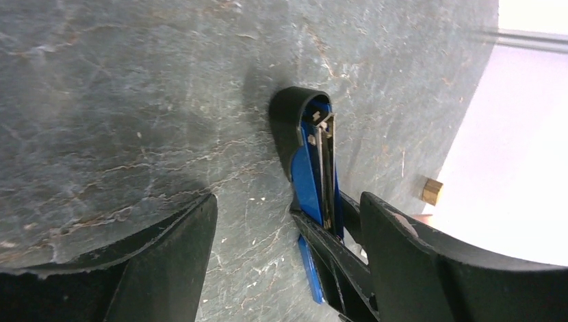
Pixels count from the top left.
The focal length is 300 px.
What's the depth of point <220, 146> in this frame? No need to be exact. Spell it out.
One hundred forty-three millimetres

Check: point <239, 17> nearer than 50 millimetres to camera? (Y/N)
N

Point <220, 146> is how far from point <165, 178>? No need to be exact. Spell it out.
Thirty millimetres

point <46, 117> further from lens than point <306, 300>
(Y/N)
N

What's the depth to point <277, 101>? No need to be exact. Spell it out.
One hundred fifty-seven millimetres

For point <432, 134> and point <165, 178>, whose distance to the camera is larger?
Point <432, 134>

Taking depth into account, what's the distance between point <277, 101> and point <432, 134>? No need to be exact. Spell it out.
Four hundred twenty-five millimetres

